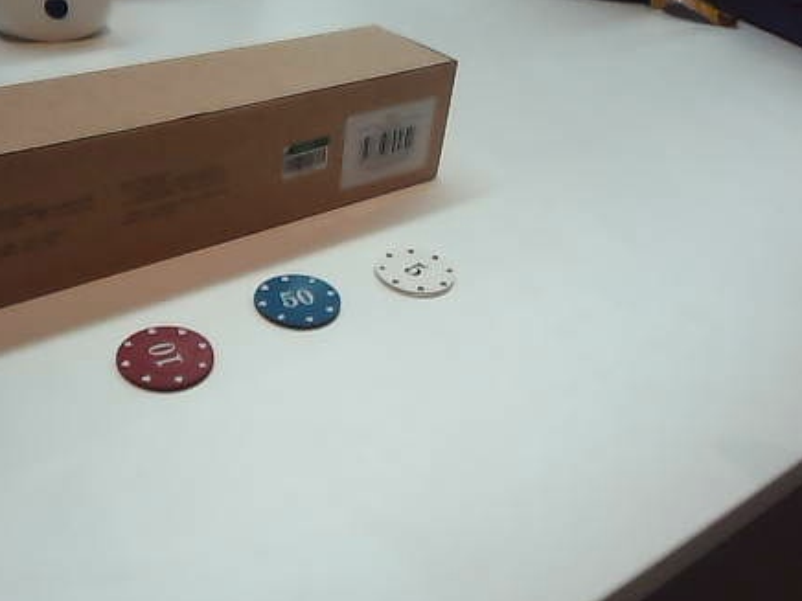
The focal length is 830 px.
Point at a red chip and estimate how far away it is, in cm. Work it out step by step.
Position in the image: (166, 359)
Edges: (116, 359), (214, 359)
Span in the image = 214 - 116 = 98 px
Physical span ≈ 3.8 cm
Distance from the camera = focal length · physical span / span in the image = 830 · 3.8 / 98 = 32.2 cm
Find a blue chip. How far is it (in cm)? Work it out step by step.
Position in the image: (298, 300)
Edges: (254, 302), (341, 302)
Span in the image = 341 - 254 = 87 px
Physical span ≈ 3.9 cm
Distance from the camera = focal length · physical span / span in the image = 830 · 3.9 / 87 = 37.2 cm
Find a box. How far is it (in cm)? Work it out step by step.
Position in the image: (146, 160)
Edges: (135, 67), (166, 258)
Span in the image = √((166 - 135)² + (258 - 67)²) = 193 px
Physical span ≈ 9.0 cm
Distance from the camera = focal length · physical span / span in the image = 830 · 9.0 / 193 = 38.7 cm
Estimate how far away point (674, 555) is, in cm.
28.1
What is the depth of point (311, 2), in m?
0.712
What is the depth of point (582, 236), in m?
0.437
